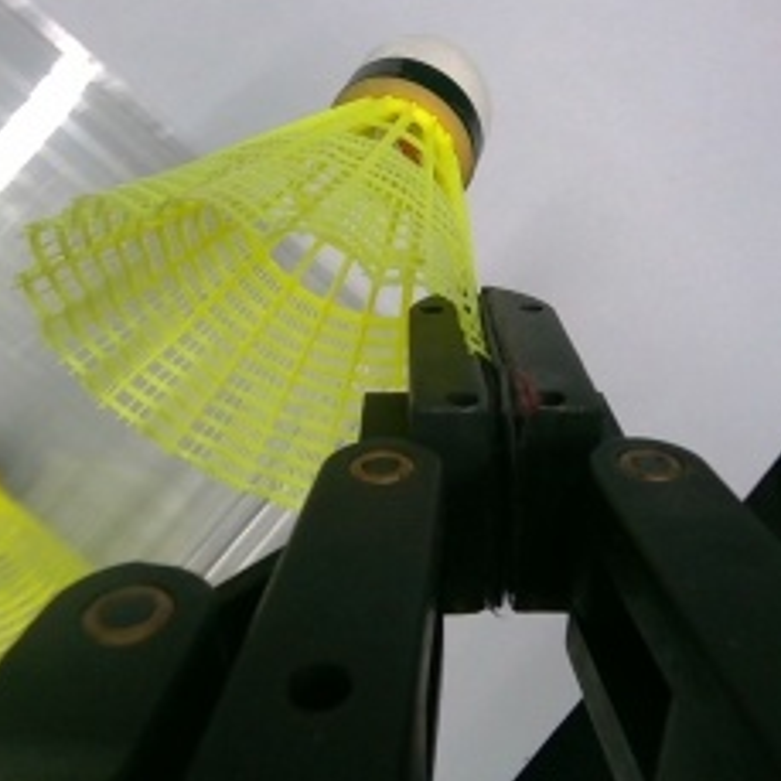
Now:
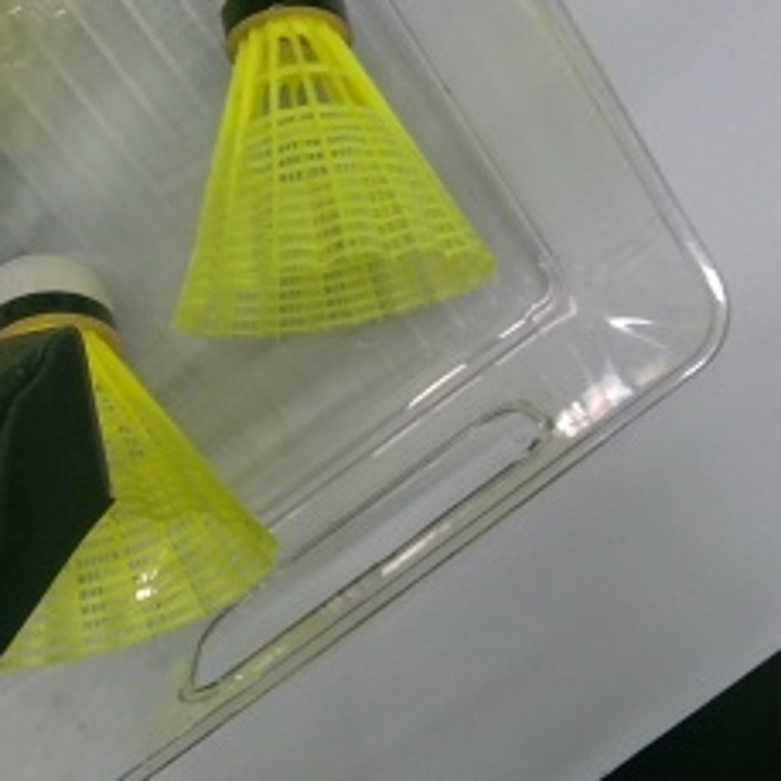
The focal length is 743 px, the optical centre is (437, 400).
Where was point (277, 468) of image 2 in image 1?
[161, 552]
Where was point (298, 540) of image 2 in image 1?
hidden
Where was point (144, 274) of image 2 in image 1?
[18, 420]
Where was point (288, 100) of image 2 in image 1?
[77, 268]
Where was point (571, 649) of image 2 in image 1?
[457, 654]
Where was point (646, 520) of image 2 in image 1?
hidden
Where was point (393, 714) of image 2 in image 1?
hidden
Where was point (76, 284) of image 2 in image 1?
out of view
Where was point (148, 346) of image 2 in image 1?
[33, 476]
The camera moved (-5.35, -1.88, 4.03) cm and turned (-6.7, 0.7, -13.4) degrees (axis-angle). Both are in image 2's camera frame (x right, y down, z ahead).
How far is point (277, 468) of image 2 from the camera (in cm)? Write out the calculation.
In image 1: (161, 552)
Lens distortion: small
Corrected for the turn = (161, 552) rotated by (6.7, -0.7, 13.4) degrees = (136, 396)
Disparity in x = 136 - 277 = -141 px
Pixels from centre = 136 - 437 = -301 px
Depth = (focal length * move right - pixels from centre * move ahead) / disparity = (743 * (-5.35) - (-301) * 4.03) / (-141) = (-3975.05 - (-1213.03)) / (-141) = -2762.02 / (-141) = 19.6 cm
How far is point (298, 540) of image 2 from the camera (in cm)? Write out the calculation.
In image 1: hidden, so can't triangulate
Depth: about 19.9 cm
